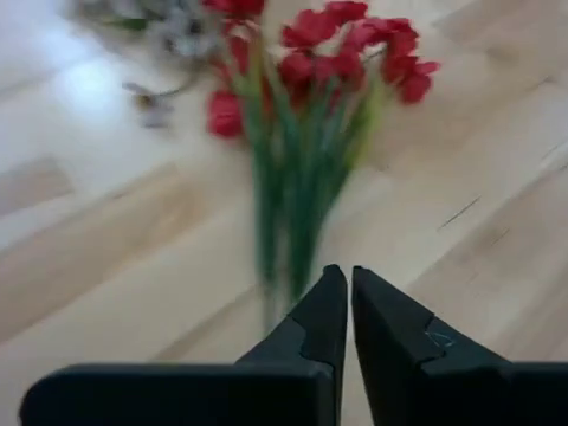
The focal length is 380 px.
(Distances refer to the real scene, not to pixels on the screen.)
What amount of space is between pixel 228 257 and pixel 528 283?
0.492 feet

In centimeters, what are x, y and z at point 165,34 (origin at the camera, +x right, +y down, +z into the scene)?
(-7.6, -11.4, 25.3)

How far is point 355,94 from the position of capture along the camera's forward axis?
23.0cm

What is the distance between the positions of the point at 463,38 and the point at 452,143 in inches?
4.01

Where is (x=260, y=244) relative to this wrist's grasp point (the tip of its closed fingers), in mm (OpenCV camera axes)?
(-30, -4, 84)

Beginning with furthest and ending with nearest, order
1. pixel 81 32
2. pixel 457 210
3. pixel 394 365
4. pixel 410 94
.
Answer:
pixel 81 32 → pixel 410 94 → pixel 457 210 → pixel 394 365

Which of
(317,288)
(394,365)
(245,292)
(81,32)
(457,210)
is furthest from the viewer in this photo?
(81,32)

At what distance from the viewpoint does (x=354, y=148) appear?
21.8 cm

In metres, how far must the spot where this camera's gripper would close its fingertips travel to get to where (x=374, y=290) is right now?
0.022

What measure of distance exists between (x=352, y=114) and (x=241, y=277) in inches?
4.54

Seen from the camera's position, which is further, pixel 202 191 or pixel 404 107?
pixel 404 107

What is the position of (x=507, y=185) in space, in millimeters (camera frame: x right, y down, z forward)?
(128, -16, 210)

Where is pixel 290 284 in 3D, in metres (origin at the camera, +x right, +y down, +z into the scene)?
(0.003, 0.034, 0.182)

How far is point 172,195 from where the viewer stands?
20.5cm

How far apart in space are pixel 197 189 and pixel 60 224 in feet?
0.221

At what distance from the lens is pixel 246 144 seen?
0.724 feet

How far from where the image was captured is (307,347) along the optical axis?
6.1 cm

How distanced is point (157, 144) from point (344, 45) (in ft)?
0.394

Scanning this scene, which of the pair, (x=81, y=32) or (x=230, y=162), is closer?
(x=230, y=162)

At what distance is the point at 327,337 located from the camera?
65mm

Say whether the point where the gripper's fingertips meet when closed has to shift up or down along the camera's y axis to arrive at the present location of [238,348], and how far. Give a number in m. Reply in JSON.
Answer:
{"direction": "down", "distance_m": 0.039}

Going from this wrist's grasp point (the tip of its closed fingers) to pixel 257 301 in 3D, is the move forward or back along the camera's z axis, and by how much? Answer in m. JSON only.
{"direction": "forward", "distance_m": 0.070}

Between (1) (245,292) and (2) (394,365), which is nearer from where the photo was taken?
(2) (394,365)

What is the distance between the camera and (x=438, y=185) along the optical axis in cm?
20.9

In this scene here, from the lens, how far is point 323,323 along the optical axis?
0.228ft

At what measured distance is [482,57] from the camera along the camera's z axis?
0.855 feet
